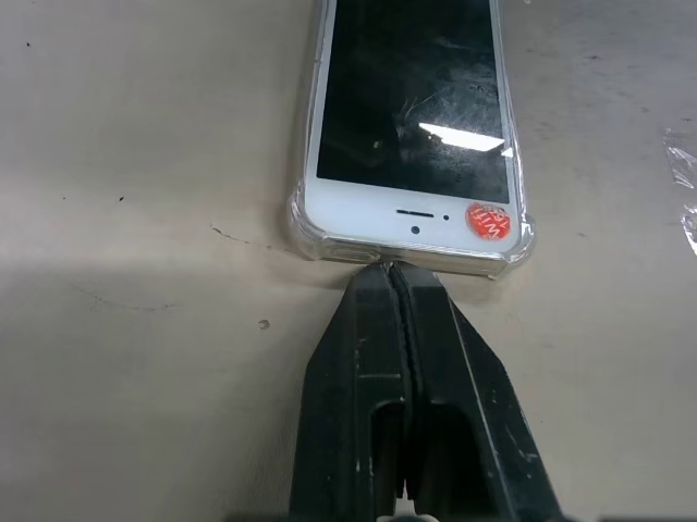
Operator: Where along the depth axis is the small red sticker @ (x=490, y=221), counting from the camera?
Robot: about 107 mm
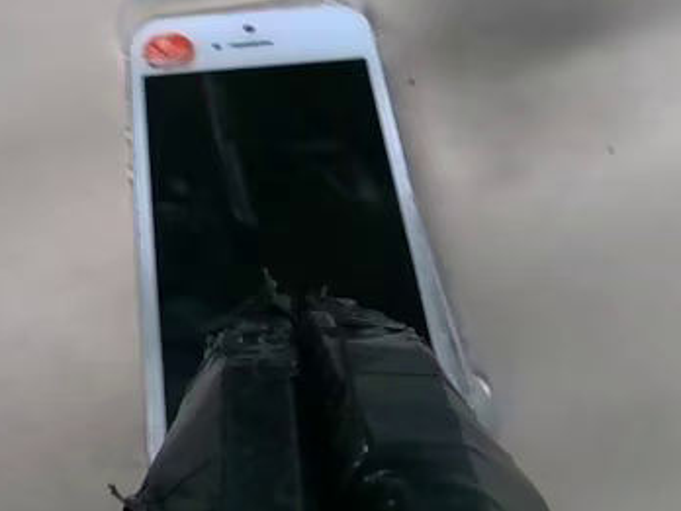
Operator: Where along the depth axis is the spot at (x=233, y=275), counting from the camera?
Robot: about 155 mm
